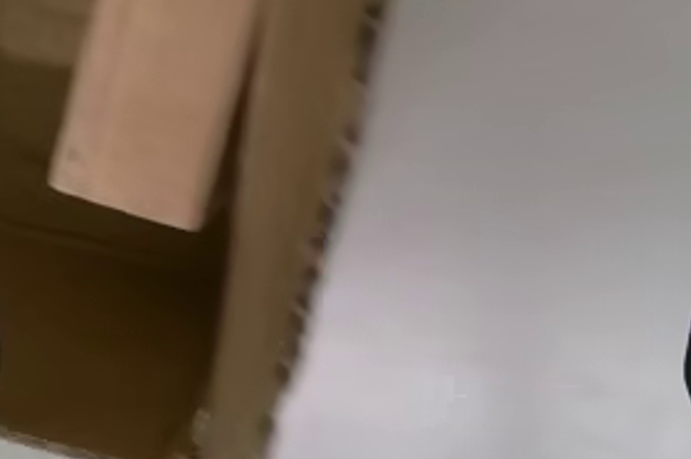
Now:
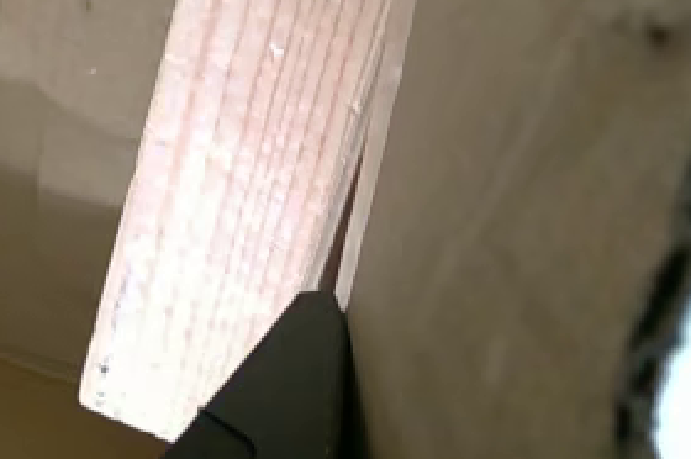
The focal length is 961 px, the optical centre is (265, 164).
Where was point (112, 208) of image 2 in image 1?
[63, 66]
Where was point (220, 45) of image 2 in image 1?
out of view
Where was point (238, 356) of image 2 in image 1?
[180, 137]
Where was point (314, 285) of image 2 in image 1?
[237, 75]
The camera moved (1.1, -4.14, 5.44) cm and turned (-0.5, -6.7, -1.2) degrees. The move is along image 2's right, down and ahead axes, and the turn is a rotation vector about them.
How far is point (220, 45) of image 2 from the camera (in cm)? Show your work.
Match in image 1: out of view, so can't triangulate
Depth ≈ 15.3 cm
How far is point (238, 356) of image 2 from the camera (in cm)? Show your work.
Match in image 1: (180, 137)
Lens distortion: small
Corrected for the turn = (180, 137) rotated by (0.5, 6.7, 1.2) degrees = (293, 128)
Disparity in y = 128 - 356 = -228 px
Pixels from centre = 128 - 164 = -36 px
Depth = (focal length * move down - pixels from centre * move ahead) / disparity = (961 * (-4.14) - (-36) * 5.44) / (-228) = (-3978.54 - (-195.84)) / (-228) = -3782.7 / (-228) = 16.6 cm
